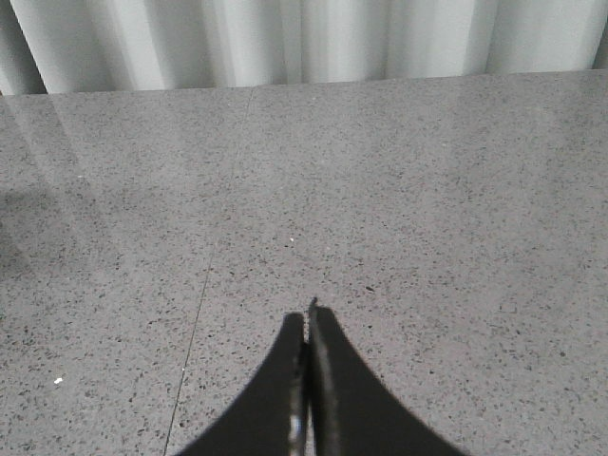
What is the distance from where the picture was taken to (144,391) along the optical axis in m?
0.29

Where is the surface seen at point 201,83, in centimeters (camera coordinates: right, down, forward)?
(-13.7, -18.6, 65.1)

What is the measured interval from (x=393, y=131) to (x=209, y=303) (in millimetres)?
287

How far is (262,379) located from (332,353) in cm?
1.5

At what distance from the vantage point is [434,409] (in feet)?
0.89

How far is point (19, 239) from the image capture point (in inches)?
15.87

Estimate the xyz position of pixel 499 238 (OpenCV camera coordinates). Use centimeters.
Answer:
(15.8, 1.7, 37.5)

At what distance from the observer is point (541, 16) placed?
1.912 ft

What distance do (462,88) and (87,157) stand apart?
0.44 metres

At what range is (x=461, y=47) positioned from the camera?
0.59 meters

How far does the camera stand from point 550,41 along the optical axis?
59.7cm

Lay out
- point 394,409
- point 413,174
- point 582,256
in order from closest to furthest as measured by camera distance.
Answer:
point 394,409, point 582,256, point 413,174

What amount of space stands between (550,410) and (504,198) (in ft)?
0.65

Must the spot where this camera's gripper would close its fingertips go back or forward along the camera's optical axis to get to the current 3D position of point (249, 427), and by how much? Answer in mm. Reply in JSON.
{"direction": "back", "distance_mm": 48}

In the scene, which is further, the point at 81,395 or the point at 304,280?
the point at 304,280

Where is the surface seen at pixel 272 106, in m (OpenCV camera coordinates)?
(-0.035, -0.134, 0.571)

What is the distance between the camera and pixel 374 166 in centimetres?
46.2

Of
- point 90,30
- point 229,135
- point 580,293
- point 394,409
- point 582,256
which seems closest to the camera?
point 394,409

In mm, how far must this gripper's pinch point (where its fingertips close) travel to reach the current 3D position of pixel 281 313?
215

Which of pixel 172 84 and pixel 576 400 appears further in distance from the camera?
pixel 172 84

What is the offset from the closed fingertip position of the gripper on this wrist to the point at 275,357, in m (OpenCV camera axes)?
(-0.008, -0.005, -0.027)

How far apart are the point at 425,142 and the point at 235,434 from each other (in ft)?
1.51

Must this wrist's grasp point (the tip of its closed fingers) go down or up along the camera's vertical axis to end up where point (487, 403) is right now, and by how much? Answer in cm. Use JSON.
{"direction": "down", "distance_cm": 7.5}

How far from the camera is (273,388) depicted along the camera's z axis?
79 millimetres

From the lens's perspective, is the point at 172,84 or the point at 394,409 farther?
the point at 172,84

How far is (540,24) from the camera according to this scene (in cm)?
58.9

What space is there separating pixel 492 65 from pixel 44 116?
584 mm
